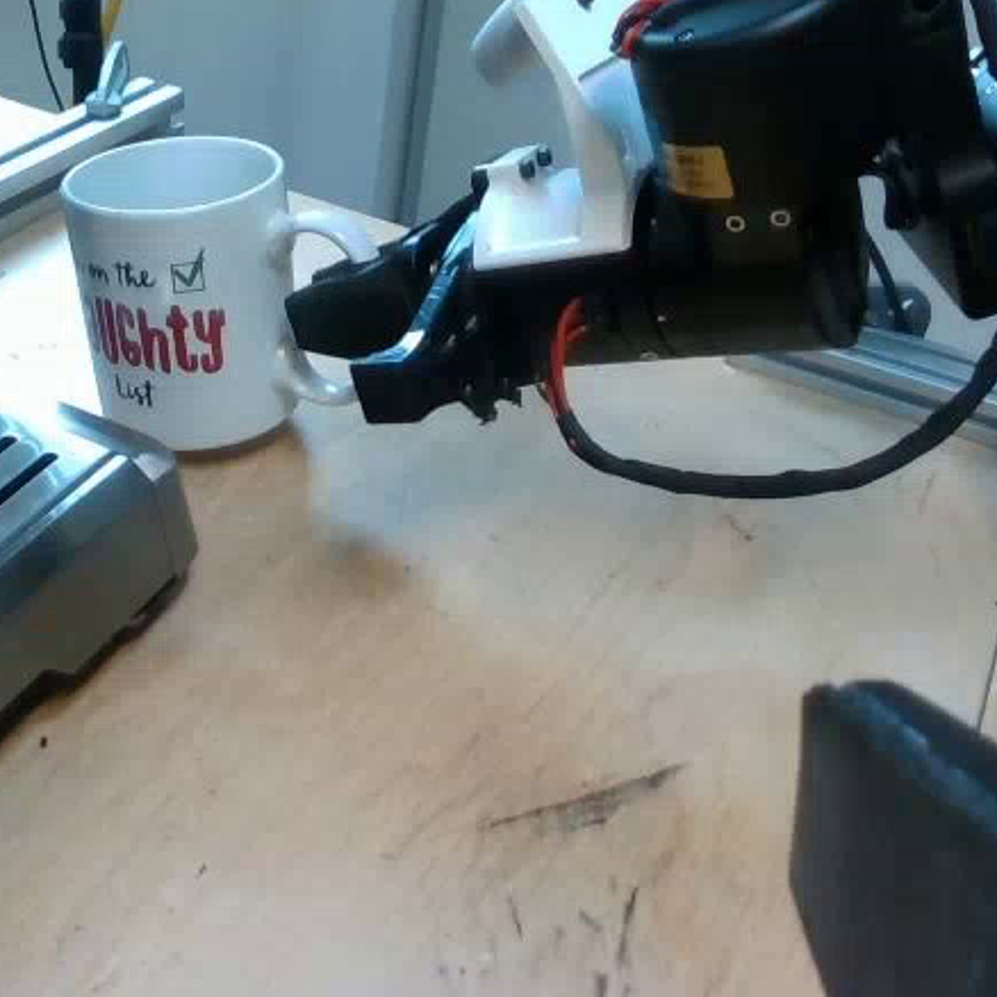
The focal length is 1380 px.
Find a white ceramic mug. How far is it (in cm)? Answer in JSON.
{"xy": [174, 303], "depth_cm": 47.4}
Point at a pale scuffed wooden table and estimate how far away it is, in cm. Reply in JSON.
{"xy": [458, 770], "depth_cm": 41.1}
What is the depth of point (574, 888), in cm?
37.9
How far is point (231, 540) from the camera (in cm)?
49.2
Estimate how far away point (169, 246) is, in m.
0.46
